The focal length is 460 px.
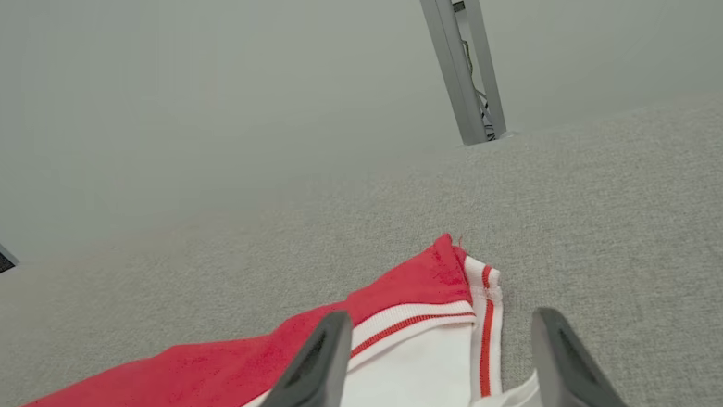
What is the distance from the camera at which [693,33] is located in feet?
1.680

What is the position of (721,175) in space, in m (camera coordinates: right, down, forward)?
(0.184, -0.017, 0.214)

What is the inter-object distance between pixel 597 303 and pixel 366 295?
0.340 ft

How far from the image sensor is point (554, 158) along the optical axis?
11.74 inches

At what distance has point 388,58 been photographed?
63.6cm

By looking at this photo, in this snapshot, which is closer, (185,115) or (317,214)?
(317,214)

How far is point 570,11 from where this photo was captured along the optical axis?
547 mm

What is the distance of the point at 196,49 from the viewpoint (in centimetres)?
70.0

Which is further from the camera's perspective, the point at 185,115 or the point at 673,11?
the point at 185,115

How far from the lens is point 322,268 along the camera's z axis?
28.4cm

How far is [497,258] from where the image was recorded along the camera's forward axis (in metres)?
0.225

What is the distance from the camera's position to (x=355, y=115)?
0.687m

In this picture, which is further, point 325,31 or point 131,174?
point 131,174

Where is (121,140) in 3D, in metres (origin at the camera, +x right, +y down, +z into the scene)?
(-0.375, -0.094, 0.816)

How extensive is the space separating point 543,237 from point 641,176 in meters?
0.072

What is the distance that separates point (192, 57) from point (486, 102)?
1.336 ft

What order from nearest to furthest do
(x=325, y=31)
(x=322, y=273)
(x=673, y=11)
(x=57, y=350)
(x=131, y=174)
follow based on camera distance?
(x=322, y=273) → (x=57, y=350) → (x=673, y=11) → (x=325, y=31) → (x=131, y=174)

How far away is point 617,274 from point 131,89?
29.50 inches

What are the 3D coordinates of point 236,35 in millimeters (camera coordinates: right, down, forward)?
(-159, -215, 675)

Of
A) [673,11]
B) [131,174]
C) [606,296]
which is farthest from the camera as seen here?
[131,174]

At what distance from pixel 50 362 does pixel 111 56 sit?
52.4cm

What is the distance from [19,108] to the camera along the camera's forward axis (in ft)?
2.733

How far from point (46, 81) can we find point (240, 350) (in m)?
0.731
